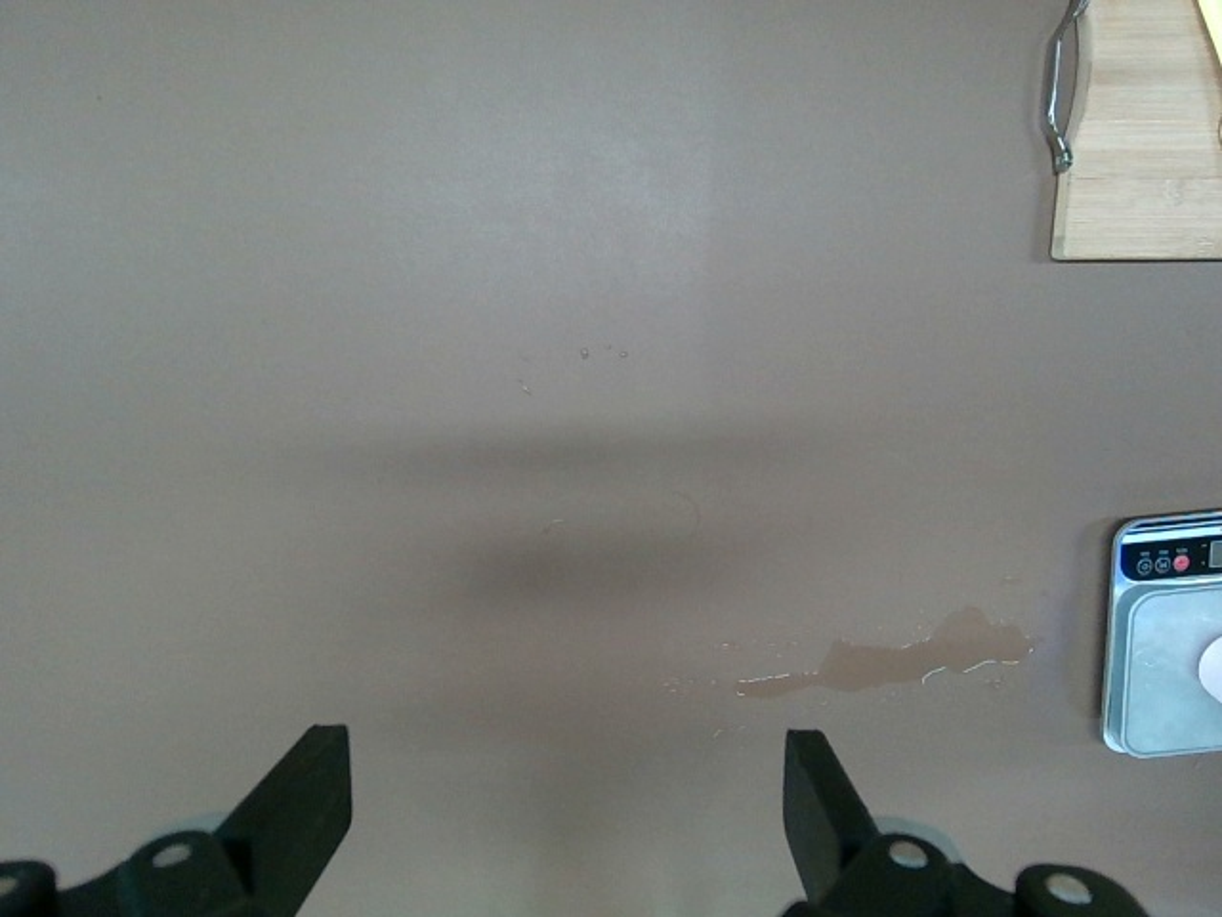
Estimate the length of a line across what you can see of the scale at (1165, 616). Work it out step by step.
True span ≈ 19.7 cm
Edges: (1161, 516), (1161, 755)
Apparent span = 755 − 516 = 239 px
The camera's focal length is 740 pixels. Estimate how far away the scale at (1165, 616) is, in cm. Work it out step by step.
Depth = focal length × true span / apparent span = 740 × 19.7 / 239 = 61.0 cm
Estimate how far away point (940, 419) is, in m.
0.56
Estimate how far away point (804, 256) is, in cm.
52.8
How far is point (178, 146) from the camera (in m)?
0.49
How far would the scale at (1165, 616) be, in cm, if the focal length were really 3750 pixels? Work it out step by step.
Depth = focal length × true span / apparent span = 3750 × 19.7 / 239 = 309.1 cm
